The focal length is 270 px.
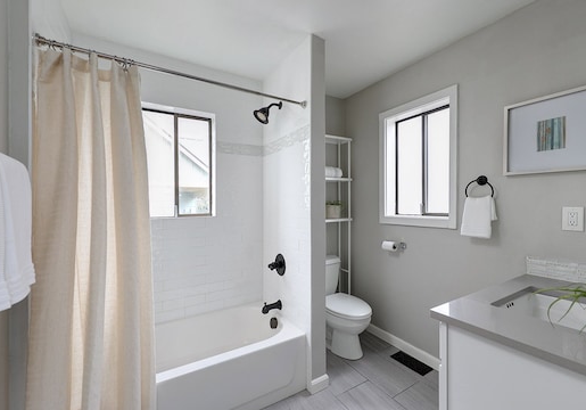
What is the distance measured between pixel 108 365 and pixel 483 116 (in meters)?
2.59

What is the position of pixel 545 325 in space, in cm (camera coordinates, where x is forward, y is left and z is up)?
(81, -85, -40)

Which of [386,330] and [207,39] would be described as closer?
[207,39]

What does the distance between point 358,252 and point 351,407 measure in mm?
1414

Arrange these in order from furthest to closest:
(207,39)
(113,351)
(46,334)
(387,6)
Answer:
(207,39)
(387,6)
(113,351)
(46,334)

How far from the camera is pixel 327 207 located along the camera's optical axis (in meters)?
2.67

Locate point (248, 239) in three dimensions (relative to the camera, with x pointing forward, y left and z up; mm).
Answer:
(2477, 388, -330)

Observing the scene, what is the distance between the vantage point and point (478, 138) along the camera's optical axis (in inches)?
68.5

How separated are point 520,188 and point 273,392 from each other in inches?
79.5

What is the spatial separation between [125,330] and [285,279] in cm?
112

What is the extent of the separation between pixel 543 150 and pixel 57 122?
2439 mm

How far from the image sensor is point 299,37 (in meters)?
1.94

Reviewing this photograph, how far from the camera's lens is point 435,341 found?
197 cm

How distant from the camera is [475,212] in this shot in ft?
5.44

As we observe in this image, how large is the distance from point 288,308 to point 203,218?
3.34 feet

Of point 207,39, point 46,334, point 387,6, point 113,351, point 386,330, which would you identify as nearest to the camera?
point 46,334

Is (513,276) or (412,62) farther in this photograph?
(412,62)

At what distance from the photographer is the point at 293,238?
81.4 inches

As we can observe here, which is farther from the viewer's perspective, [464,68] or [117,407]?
[464,68]

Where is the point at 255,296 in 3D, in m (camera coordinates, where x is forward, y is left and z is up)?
(2.50, 0.33, -0.87)

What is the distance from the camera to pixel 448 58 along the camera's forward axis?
1.94 m

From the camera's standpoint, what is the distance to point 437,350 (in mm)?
1942

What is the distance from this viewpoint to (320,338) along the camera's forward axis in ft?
6.12
